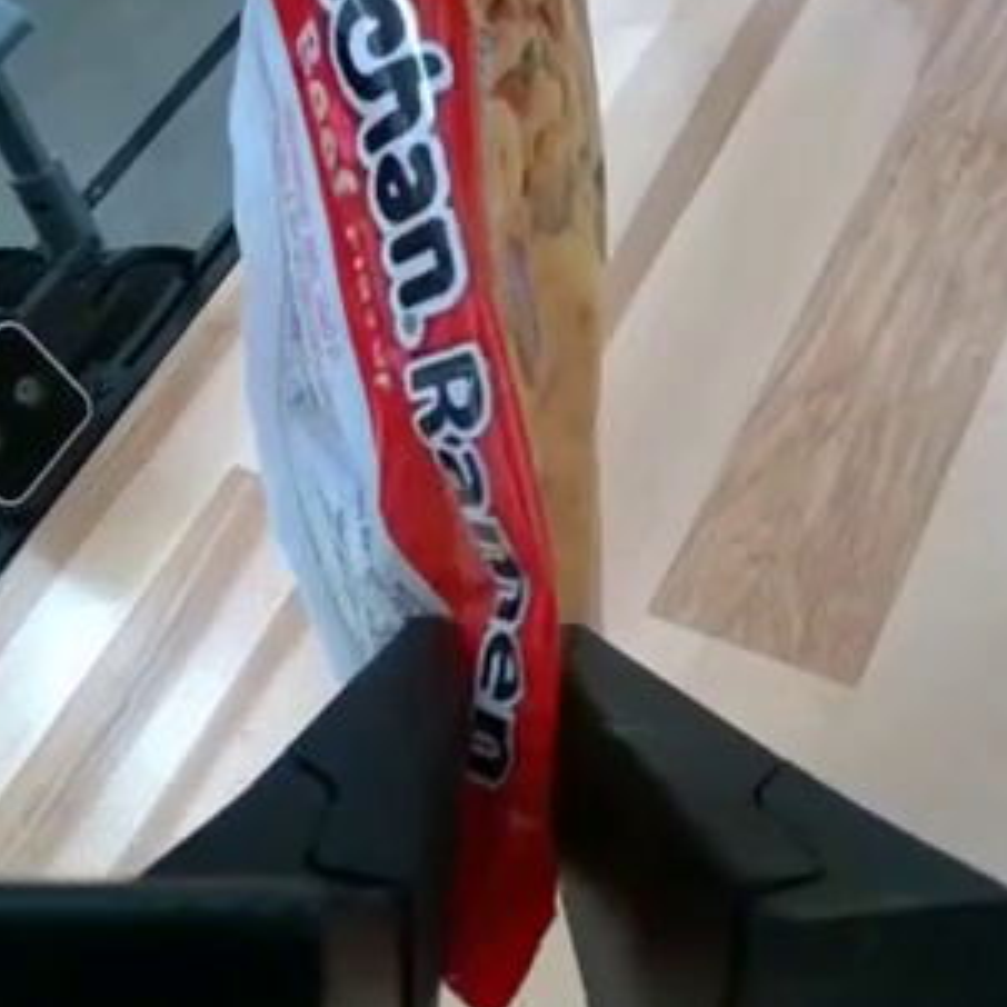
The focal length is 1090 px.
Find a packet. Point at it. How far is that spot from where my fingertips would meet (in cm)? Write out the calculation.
Where the fingertips would meet: at (505, 666), depth: about 10.9 cm
Packet: at (411, 98), depth: about 9.6 cm
Forward = object depth - fingertip depth = 9.6 - 10.9 = -1.3 cm
Right of the fingertips: about -0.9 cm
Down from the fingertips: about -5.2 cm
Straight-line distance = sqrt(forward^2 + right^2 + down^2) = sqrt((-1.3)^2 + (-0.9)^2 + (-5.2)^2) = 5.4 cm
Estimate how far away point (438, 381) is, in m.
0.099
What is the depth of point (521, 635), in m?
0.099
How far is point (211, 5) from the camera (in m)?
2.380
